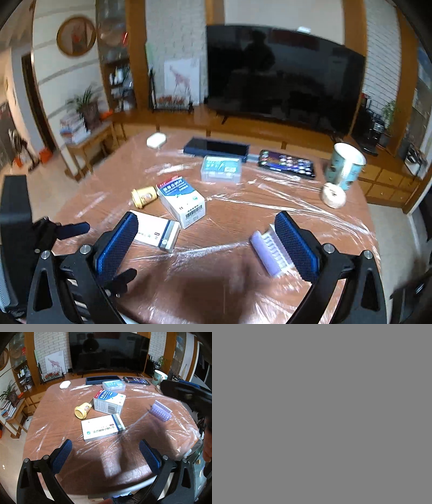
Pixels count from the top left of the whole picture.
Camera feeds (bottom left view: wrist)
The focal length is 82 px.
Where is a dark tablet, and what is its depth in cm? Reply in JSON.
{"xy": [102, 379], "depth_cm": 32.2}
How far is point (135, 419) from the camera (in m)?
0.211
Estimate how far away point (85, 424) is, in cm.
17.6
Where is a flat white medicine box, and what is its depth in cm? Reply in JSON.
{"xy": [102, 427], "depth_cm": 17.4}
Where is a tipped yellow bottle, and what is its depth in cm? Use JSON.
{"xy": [82, 410], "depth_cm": 18.7}
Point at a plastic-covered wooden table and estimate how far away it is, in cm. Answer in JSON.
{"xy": [55, 416], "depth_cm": 21.0}
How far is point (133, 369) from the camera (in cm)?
113.5
